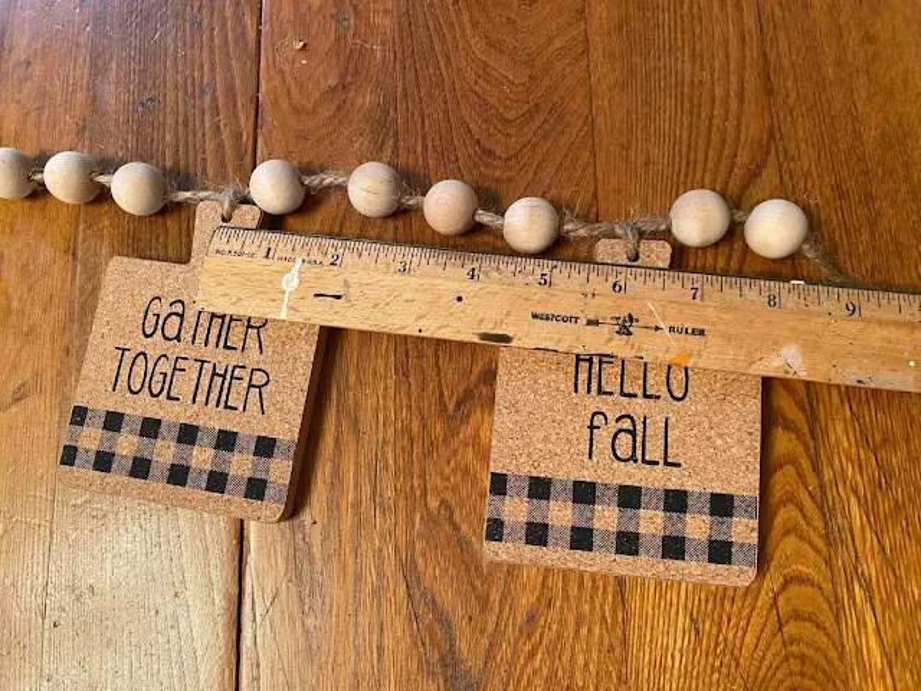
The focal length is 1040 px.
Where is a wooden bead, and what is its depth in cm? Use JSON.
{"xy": [776, 229], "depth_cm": 34.2}
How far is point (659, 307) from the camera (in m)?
0.326
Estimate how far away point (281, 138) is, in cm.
38.3
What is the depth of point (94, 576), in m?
0.344
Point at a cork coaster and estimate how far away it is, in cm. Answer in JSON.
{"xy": [623, 462], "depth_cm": 32.7}
